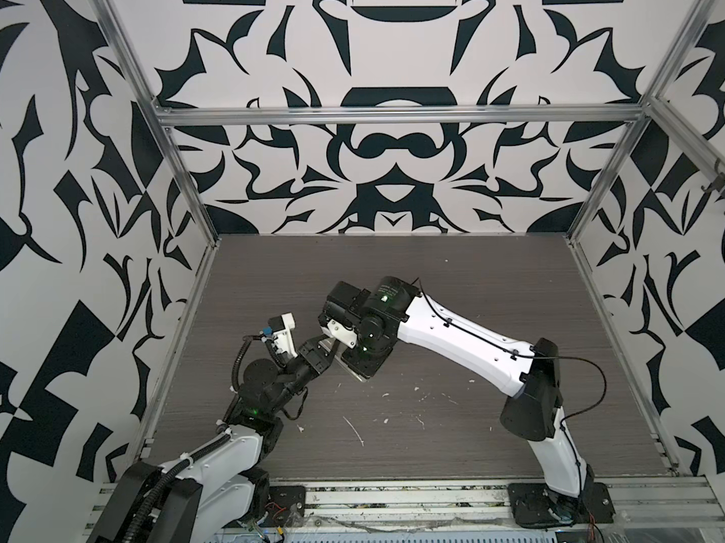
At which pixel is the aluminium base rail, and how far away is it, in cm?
(651, 505), 77.4 cm
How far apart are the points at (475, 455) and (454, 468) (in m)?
0.053
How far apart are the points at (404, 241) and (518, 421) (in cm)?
78.2
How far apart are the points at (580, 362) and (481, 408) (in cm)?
42.4
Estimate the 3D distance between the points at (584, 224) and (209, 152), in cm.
113.3
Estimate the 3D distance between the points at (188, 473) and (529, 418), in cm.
43.5
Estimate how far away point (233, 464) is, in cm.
56.4
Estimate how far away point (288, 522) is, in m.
0.731
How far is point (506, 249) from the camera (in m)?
1.242
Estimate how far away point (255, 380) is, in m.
0.631
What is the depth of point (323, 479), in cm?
79.4
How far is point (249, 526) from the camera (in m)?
0.681
